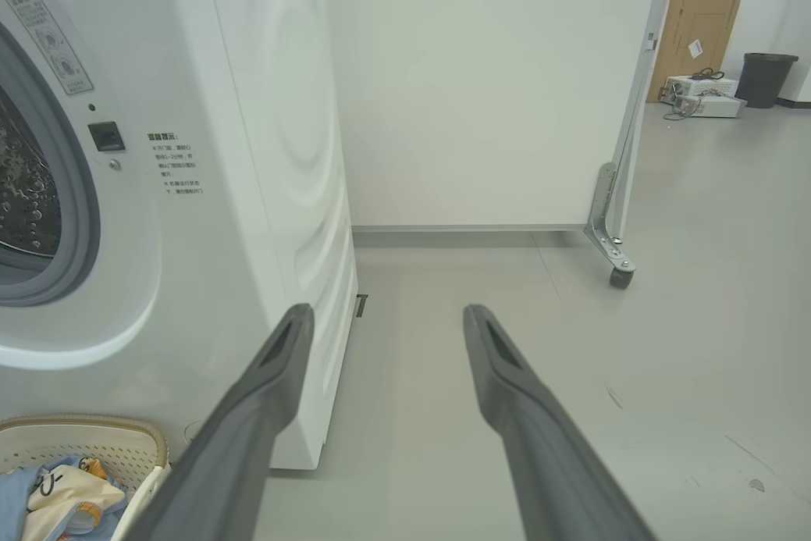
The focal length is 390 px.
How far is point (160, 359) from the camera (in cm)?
40.5
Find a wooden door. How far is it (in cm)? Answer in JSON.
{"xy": [693, 40], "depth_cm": 215.3}
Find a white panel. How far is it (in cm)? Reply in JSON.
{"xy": [483, 118], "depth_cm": 81.2}
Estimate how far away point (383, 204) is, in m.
0.944
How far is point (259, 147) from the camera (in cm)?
34.0
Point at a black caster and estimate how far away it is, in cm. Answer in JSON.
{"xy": [620, 278], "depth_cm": 83.6}
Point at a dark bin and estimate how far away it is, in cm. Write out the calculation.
Position in the image: (766, 79)
Endpoints: (758, 108), (771, 54)
Size in the image = sqrt((771 - 758)^2 + (108 - 54)^2) = 56 px
Physical size ≈ 27.5 cm
Distance = focal length * physical size / size in the image = 390 * 27.5 / 56 = 191.5 cm
